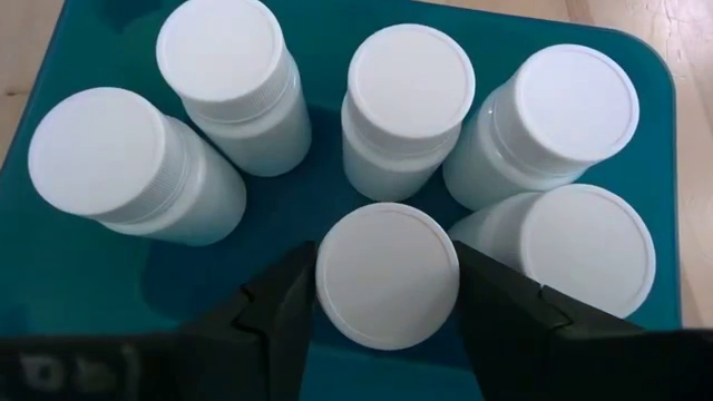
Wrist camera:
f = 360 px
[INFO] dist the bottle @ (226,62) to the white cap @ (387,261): 69mm
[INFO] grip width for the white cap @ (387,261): 35mm
